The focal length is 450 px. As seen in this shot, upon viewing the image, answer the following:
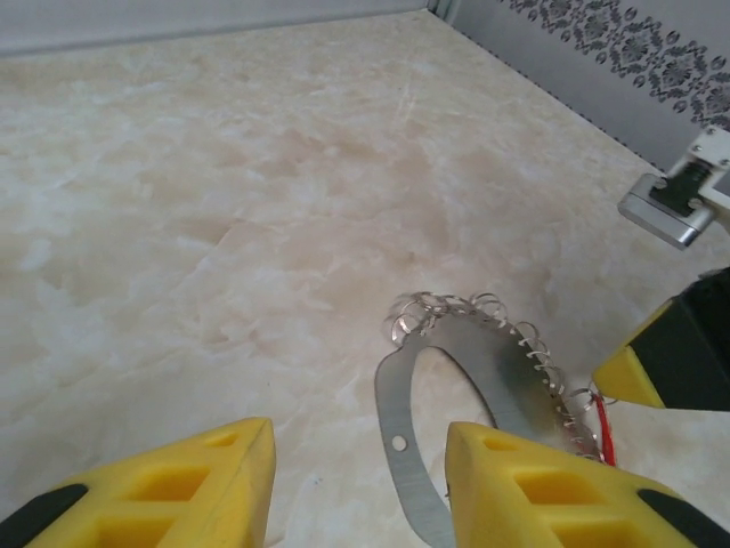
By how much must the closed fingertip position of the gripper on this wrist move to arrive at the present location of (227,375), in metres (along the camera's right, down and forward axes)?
(-0.074, 0.021, 0.159)

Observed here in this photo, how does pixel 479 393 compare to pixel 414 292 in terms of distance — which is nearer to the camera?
pixel 479 393

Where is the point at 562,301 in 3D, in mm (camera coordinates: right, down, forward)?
(162, 19, 352)

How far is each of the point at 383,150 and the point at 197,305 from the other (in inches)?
9.24

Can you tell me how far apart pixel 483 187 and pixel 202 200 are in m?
0.251

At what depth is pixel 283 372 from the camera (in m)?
0.262

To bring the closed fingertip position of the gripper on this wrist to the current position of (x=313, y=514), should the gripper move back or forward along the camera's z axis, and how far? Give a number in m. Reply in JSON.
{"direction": "forward", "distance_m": 0.126}

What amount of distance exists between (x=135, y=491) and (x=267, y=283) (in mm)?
234

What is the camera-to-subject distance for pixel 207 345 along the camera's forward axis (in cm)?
26.0

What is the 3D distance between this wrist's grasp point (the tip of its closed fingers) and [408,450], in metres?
0.171

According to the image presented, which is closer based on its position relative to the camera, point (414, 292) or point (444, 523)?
point (444, 523)

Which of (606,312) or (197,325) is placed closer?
(197,325)

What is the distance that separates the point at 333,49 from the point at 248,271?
34.9 cm

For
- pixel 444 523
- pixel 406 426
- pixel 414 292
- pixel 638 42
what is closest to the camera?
pixel 444 523

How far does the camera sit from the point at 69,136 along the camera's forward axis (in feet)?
1.108

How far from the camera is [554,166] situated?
479 mm

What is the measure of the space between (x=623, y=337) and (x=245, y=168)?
32.5 cm

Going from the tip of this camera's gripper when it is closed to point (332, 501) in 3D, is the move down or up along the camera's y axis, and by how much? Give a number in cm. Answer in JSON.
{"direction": "down", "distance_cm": 7.8}

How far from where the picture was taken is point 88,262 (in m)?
0.275

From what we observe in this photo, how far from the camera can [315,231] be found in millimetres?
337

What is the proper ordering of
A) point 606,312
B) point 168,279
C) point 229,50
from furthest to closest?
1. point 229,50
2. point 606,312
3. point 168,279

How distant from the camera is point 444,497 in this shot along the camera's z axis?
0.784 feet

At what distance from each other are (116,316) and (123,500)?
0.732 feet

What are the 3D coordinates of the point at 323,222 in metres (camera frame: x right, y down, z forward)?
(-0.026, -0.043, 0.345)

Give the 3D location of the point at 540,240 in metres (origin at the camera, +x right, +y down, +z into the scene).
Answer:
(0.161, -0.033, 0.394)

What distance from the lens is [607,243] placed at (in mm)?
415

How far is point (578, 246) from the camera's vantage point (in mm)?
402
